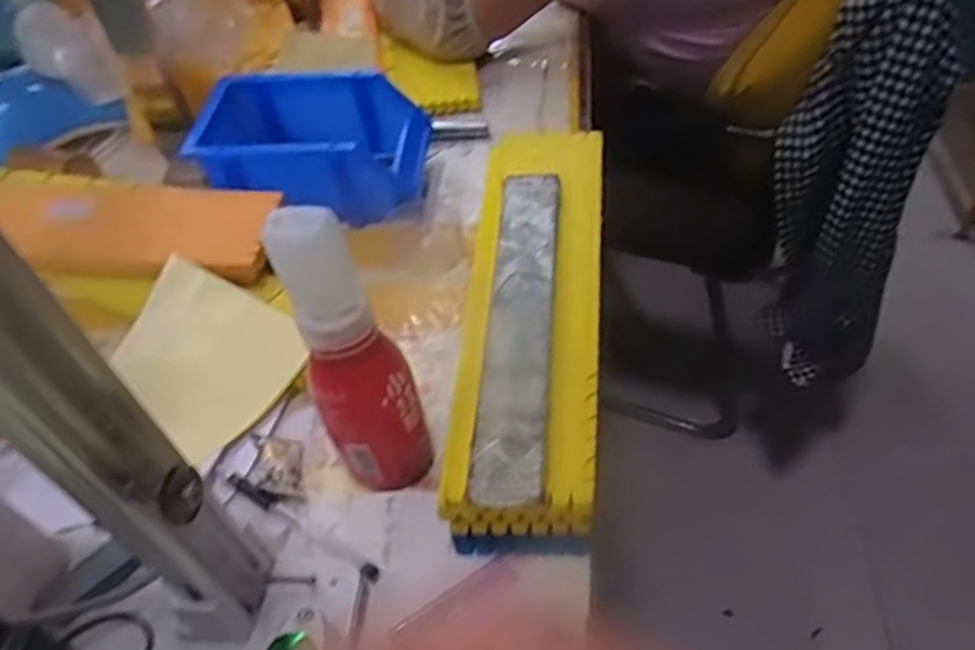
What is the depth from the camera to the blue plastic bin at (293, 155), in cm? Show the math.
Edges: (195, 121), (425, 187)
Physical size across the line of sight ≈ 20.4 cm
Size in the image = √((425 − 195)² + (187 − 121)²) = 239 px
Focal length ≈ 730 px
Distance = focal length × physical size ÷ size in the image = 730 × 20.4 ÷ 239 = 62.3 cm
